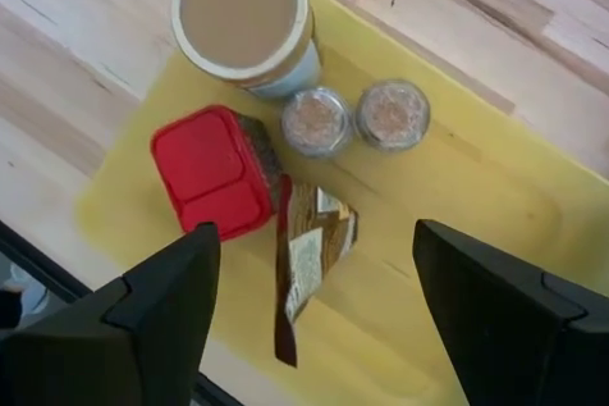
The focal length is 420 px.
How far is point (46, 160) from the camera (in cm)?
31.3
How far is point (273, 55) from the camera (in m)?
0.170
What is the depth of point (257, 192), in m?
0.206
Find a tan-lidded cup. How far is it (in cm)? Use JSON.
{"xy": [241, 9], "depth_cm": 17.2}
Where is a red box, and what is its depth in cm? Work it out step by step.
Location: (210, 174)
Edge pixels: (195, 111), (245, 233)
Size in the image = sqrt((245 - 195)^2 + (233 - 111)^2) = 132 px
Actual size: about 6.6 cm
Depth = focal length * actual size / size in the image = 420 * 6.6 / 132 = 21.0 cm
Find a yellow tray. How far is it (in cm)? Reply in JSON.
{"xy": [545, 201], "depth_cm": 26.0}
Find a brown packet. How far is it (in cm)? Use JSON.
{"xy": [308, 252], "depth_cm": 22.1}
